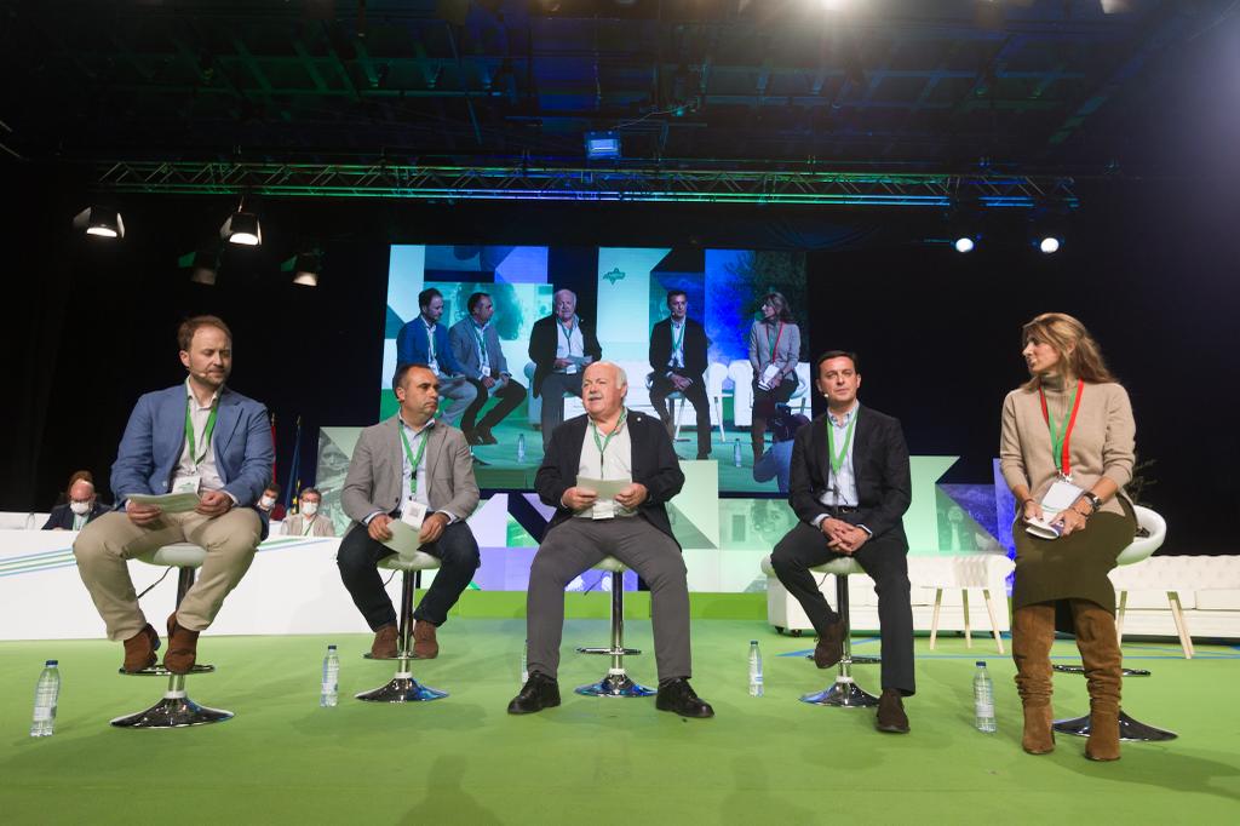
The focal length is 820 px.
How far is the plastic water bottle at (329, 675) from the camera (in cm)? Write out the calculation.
Opposite edges: (332, 644), (329, 707)
True span ~ 23.2 cm
Span in pixels = sqrt((332 - 329)**2 + (707 - 644)**2) = 63 px
Depth = focal length * true span / span in pixels = 820 * 23.2 / 63 = 302.0 cm
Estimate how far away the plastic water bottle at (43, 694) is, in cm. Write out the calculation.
Opposite edges: (51, 659), (41, 737)
True span ~ 23.3 cm
Span in pixels = sqrt((51 - 41)**2 + (737 - 659)**2) = 79 px
Depth = focal length * true span / span in pixels = 820 * 23.3 / 79 = 241.8 cm
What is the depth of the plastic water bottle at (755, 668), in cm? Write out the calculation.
Opposite edges: (755, 640), (756, 697)
True span ~ 23.7 cm
Span in pixels = sqrt((756 - 755)**2 + (697 - 640)**2) = 57 px
Depth = focal length * true span / span in pixels = 820 * 23.7 / 57 = 340.9 cm
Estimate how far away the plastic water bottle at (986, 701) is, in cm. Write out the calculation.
Opposite edges: (982, 660), (986, 733)
True span ~ 24.3 cm
Span in pixels = sqrt((986 - 982)**2 + (733 - 660)**2) = 73 px
Depth = focal length * true span / span in pixels = 820 * 24.3 / 73 = 273.0 cm
